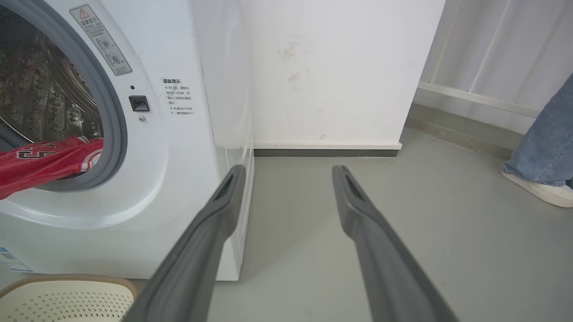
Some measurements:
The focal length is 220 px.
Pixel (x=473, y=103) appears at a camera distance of 53.0 inches.
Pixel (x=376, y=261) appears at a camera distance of 2.7 inches.
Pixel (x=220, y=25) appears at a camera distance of 14.1 inches.
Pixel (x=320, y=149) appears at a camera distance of 41.2 inches.
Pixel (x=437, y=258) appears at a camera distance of 25.3 inches.
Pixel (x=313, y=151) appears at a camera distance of 41.8 inches.
